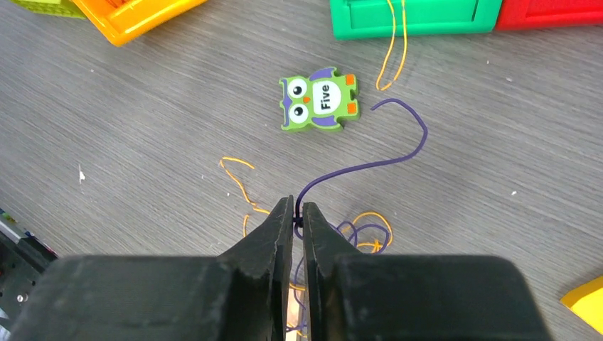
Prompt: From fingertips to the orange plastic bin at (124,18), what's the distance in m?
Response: 0.293

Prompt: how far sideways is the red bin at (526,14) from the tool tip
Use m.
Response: 0.159 to the right

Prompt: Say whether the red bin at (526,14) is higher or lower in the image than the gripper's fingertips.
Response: higher

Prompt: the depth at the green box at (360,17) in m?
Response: 0.240

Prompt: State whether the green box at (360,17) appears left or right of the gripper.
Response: right

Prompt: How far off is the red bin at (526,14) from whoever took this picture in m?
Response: 0.212

